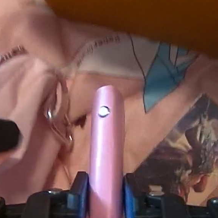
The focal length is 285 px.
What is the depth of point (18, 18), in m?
0.205
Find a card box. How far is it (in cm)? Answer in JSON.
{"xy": [203, 156], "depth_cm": 17.2}
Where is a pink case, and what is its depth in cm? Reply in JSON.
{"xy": [107, 160], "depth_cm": 12.2}
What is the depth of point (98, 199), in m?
0.113
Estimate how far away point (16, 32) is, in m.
0.205
